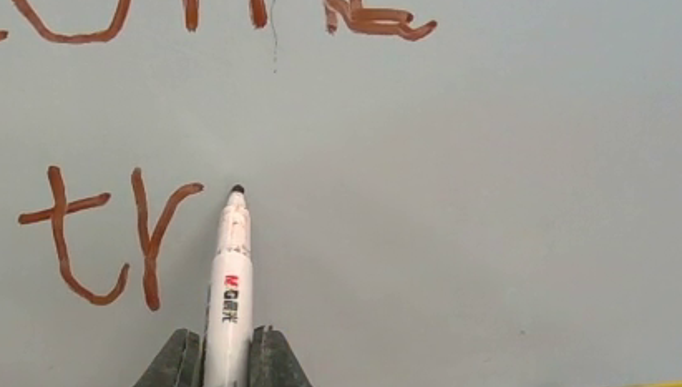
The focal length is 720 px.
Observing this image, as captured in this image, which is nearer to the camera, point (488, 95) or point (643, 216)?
point (488, 95)

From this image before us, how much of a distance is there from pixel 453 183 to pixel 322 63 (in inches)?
2.01

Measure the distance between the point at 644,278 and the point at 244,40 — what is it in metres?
0.14

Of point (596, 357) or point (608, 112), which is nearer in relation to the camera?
point (608, 112)

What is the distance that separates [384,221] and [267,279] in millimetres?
37

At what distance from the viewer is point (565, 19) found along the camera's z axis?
190 millimetres

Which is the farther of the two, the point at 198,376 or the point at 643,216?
the point at 643,216

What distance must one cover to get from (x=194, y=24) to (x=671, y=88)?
0.414 ft

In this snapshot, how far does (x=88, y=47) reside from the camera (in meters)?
0.17

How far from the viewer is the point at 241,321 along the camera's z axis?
0.468ft

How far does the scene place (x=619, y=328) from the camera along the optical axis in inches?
9.47

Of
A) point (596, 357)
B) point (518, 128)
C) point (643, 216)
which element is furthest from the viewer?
point (596, 357)

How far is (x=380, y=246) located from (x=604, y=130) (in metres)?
0.07

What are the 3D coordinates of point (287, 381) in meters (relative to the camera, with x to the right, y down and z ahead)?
(-0.008, 0.029, 0.109)

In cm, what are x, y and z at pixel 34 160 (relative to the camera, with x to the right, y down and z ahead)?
(-7.9, -0.9, 17.9)

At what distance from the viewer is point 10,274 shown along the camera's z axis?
0.626 ft

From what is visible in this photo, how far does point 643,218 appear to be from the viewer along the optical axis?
221mm

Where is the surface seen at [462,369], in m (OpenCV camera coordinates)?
(0.039, 0.058, 0.236)

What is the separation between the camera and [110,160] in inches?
7.21

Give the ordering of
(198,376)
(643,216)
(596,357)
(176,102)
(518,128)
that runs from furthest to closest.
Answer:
(596,357) → (643,216) → (518,128) → (176,102) → (198,376)

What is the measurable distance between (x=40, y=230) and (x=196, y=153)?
0.156 feet

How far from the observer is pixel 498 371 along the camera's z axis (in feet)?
0.79

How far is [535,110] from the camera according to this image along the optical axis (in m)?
0.20
